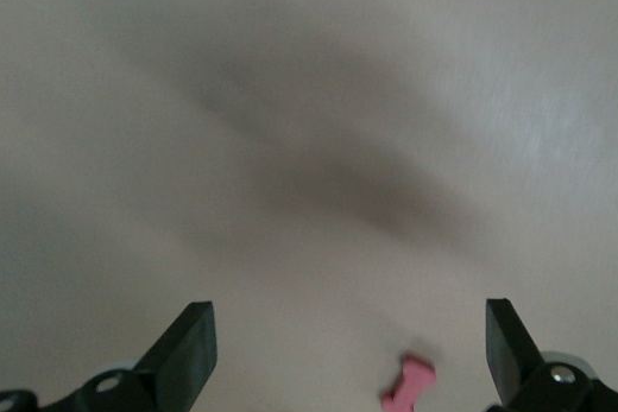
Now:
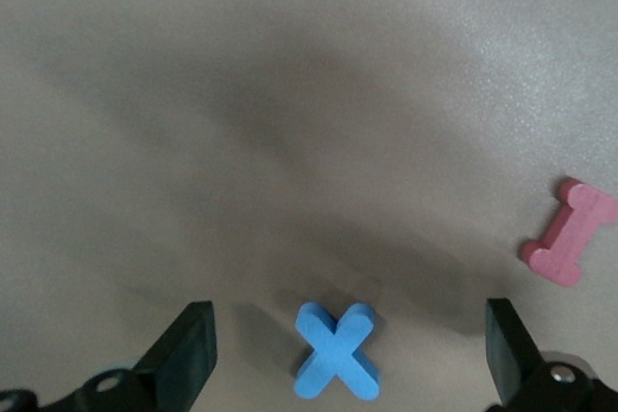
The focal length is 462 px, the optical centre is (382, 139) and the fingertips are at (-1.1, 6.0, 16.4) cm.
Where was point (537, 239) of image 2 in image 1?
[389, 391]
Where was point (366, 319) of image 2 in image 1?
out of view
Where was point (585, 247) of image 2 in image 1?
[415, 401]
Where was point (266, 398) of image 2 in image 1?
out of view
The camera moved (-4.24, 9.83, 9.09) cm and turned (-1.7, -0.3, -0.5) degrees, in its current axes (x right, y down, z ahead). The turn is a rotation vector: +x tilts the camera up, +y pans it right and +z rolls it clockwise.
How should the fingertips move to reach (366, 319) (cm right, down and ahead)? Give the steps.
In image 1: out of view, so can't triangulate
Depth by eye: about 14.7 cm
Right of the camera = (x - centre x) * depth / focal length = (366 - 382) * 14.7 / 462 = -0.5 cm
Down from the camera = (y - centre y) * depth / focal length = (319 - 139) * 14.7 / 462 = 5.7 cm
From the fingertips = (right, down, depth) - fingertips = (-0.5, 5.7, 14.7) - (-1.1, 6.0, 16.4) = (0.6, -0.3, -1.7) cm
Between the fingers? yes
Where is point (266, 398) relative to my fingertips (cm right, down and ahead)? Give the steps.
In image 1: out of view, so can't triangulate
Depth by eye: about 16.3 cm
Right of the camera: about -4.1 cm
Down from the camera: about 9.3 cm
From the fingertips = (right, down, depth) - fingertips = (-4.1, 9.3, 16.3) - (-1.1, 6.0, 16.4) = (-3.0, 3.3, -0.1) cm
Between the fingers? no
